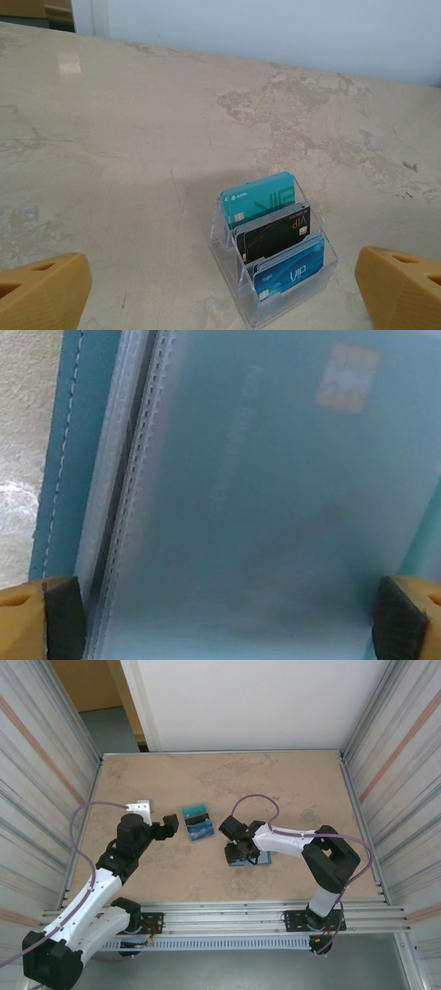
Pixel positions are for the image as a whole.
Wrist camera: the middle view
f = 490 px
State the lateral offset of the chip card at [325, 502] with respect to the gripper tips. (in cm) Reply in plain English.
For the chip card at [325, 502]: 1.7 cm right.
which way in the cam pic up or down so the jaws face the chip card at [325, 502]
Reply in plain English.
Shift up.
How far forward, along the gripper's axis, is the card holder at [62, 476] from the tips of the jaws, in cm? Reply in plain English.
1.2 cm forward.
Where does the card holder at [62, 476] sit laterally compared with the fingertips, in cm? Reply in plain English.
It comes to 3.3 cm left.
